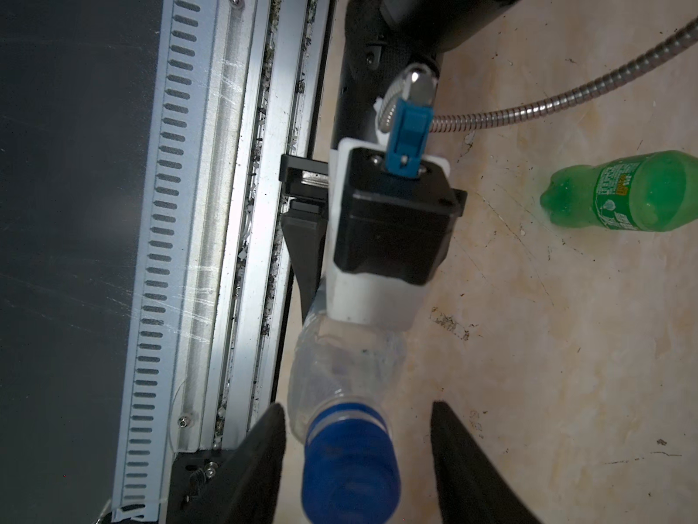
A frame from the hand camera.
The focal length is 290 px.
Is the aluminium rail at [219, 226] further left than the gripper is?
Yep
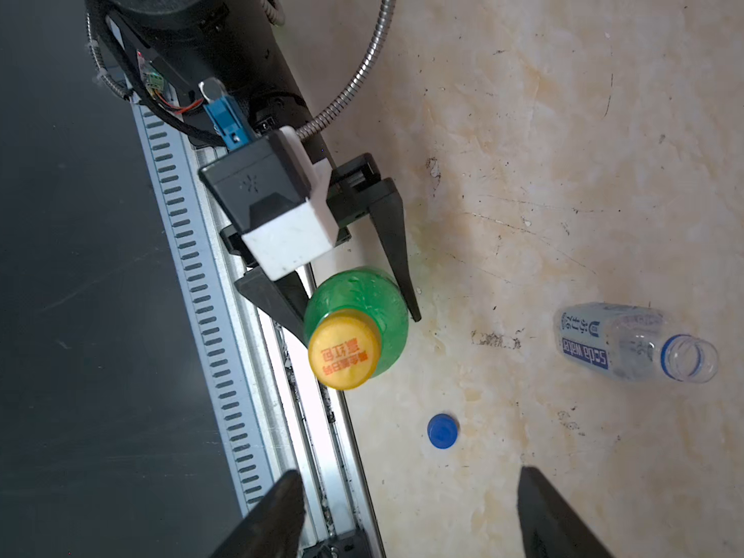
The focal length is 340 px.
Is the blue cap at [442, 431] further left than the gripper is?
Nope
